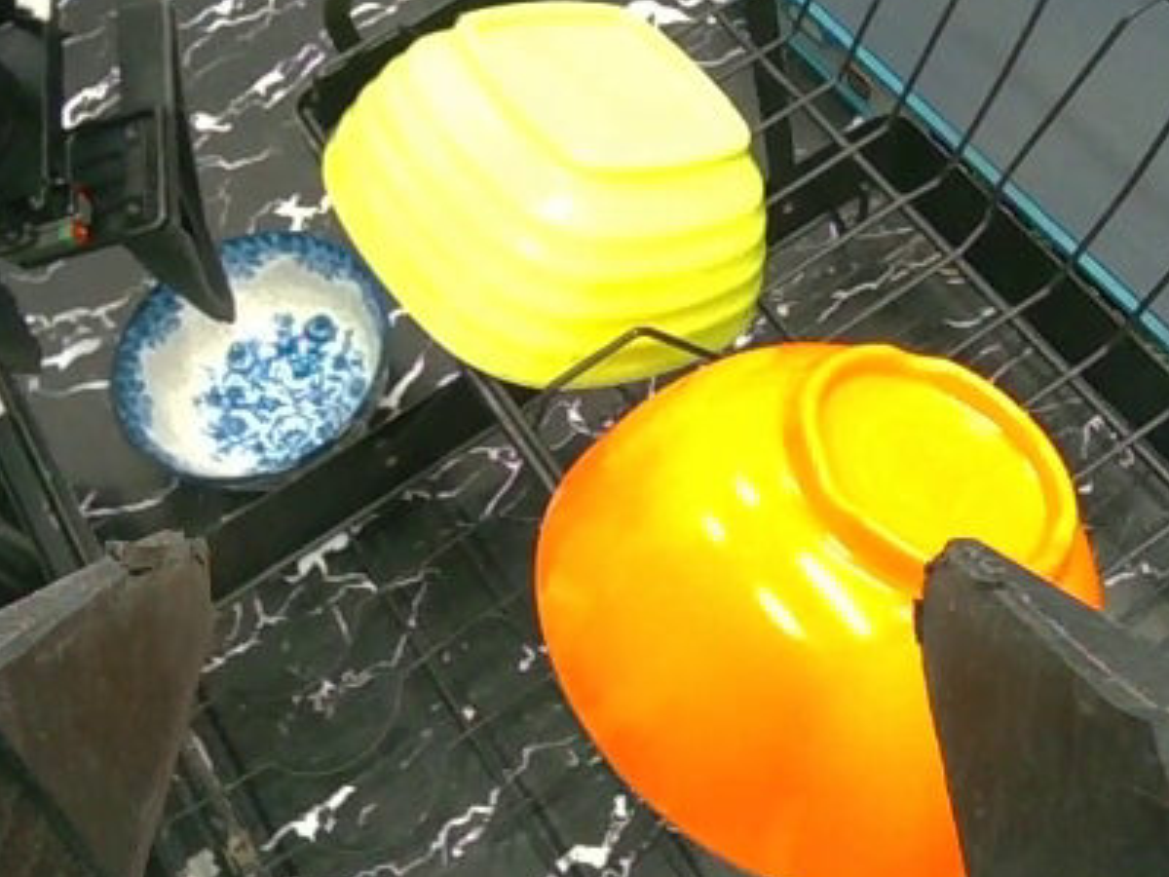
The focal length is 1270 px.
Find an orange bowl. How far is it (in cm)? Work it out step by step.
Pixel: (761, 504)
Endpoints: (688, 833), (919, 357)
Size in the image = √((919 − 688)² + (833 − 357)²) = 529 px
Real size ≈ 9.7 cm
Distance = focal length × real size ÷ size in the image = 1270 × 9.7 ÷ 529 = 23.3 cm
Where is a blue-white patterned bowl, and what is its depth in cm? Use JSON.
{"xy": [244, 393], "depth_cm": 56.4}
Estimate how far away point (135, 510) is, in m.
0.561
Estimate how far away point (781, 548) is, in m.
0.214
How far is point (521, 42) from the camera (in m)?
0.291
